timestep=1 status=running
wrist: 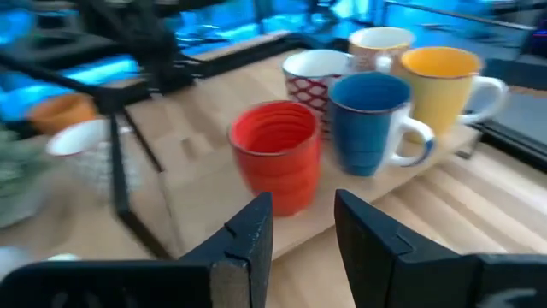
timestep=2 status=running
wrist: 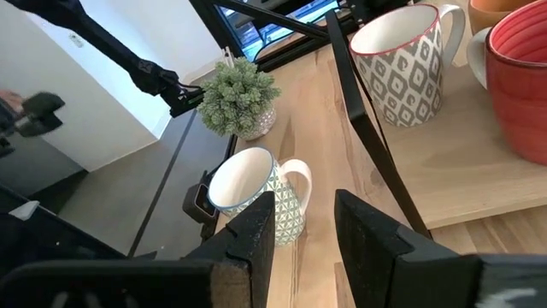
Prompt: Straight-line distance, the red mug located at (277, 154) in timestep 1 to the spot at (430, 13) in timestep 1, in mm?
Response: 3375 millimeters

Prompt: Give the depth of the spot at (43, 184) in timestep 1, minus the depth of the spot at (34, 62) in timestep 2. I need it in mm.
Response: -2087 millimeters

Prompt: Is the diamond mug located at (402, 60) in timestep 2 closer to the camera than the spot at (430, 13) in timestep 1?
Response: Yes

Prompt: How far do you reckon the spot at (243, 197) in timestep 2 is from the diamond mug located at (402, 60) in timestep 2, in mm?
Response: 226 millimeters

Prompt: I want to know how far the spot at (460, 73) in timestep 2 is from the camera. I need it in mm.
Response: 338 millimeters

